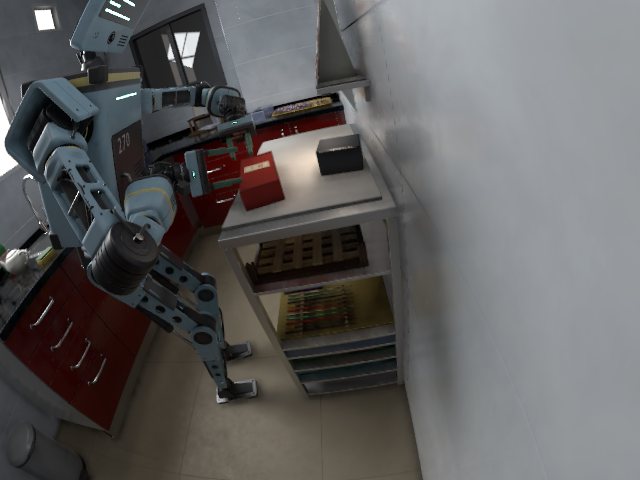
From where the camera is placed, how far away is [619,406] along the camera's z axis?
3.01 inches

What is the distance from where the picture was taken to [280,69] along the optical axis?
196.4cm

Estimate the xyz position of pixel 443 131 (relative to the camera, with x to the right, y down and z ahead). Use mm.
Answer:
(124, -109, 278)

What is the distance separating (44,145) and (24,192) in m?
1.37

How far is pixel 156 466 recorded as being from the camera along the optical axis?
936 mm

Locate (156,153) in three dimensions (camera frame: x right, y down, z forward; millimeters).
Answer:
(-1251, -662, 2053)

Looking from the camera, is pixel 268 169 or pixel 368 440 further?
pixel 368 440

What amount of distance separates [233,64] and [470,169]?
87.14 inches

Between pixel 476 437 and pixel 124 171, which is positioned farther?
pixel 124 171

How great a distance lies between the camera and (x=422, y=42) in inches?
10.08

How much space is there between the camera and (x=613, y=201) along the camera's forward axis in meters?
0.08

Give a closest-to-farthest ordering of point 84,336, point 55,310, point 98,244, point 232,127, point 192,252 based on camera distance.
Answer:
point 98,244
point 232,127
point 55,310
point 84,336
point 192,252

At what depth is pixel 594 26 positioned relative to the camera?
63 millimetres

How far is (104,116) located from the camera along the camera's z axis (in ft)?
1.76

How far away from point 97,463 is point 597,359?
179.3cm

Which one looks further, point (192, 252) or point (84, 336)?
point (192, 252)

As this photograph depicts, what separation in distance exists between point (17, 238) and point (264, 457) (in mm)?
1735

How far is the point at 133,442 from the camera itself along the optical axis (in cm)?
103.4

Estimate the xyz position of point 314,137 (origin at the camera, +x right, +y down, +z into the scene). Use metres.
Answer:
(-0.022, -0.410, 1.180)

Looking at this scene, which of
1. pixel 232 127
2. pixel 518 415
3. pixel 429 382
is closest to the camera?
pixel 518 415

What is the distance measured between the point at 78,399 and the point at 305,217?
4.094 feet

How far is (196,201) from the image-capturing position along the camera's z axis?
222.8cm

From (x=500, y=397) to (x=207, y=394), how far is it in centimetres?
135.5
